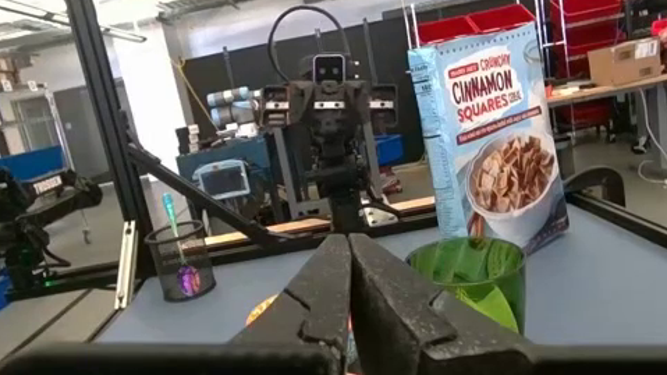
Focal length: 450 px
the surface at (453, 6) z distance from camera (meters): 4.6
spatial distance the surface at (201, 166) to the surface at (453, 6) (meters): 3.1
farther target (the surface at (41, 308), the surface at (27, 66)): surface at (27, 66)
